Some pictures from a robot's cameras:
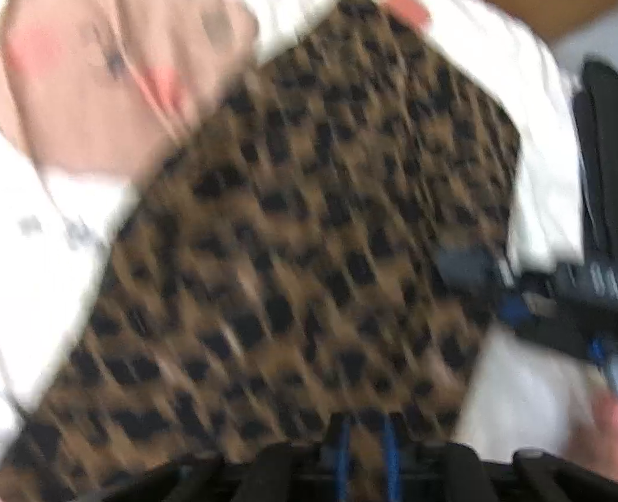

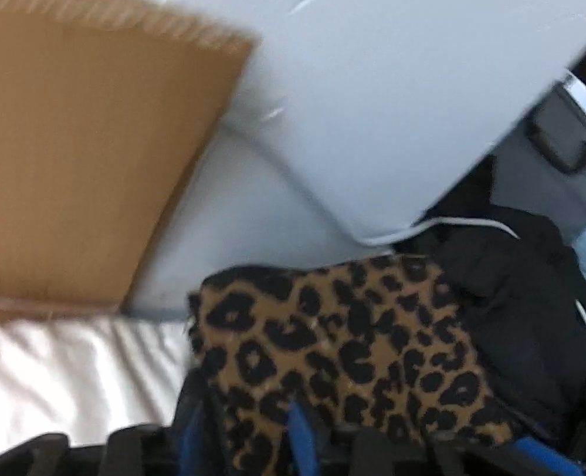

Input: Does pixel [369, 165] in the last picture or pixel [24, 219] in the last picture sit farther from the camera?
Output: pixel [369, 165] in the last picture
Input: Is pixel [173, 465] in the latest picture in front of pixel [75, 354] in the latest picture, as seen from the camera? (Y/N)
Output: Y
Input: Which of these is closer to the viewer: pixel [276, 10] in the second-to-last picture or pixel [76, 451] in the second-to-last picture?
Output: pixel [76, 451] in the second-to-last picture
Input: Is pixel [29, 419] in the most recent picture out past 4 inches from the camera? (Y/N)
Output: Y
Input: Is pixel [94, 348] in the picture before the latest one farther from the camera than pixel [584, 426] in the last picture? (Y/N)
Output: N
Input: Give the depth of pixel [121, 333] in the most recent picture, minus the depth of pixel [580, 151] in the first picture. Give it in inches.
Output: -4.2 inches
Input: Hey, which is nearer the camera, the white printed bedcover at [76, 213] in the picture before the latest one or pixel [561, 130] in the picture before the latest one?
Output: the white printed bedcover at [76, 213] in the picture before the latest one
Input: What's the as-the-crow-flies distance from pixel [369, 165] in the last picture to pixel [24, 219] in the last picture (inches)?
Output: 8.0 inches
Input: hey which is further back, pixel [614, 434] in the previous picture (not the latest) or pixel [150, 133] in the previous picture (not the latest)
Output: pixel [150, 133] in the previous picture (not the latest)
